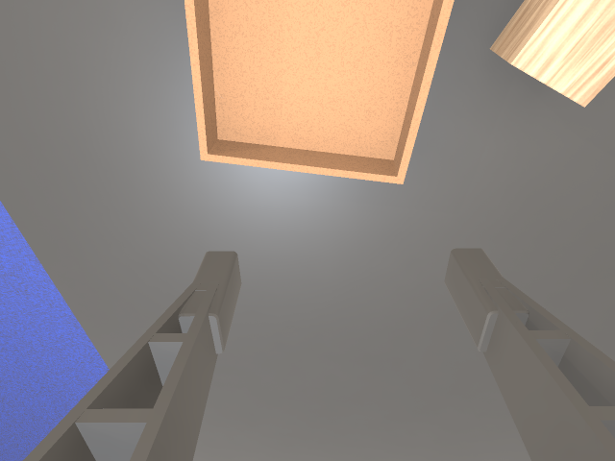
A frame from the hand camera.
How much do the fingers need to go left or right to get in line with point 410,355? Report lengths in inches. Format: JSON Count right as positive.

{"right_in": 3.1}

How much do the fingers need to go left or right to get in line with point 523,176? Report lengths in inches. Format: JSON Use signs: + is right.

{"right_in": 4.5}

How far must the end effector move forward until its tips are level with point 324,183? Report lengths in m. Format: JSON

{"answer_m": 0.113}

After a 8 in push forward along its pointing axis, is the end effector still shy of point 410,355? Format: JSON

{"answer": false}

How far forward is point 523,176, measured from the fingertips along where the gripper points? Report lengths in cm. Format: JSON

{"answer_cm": 10.1}

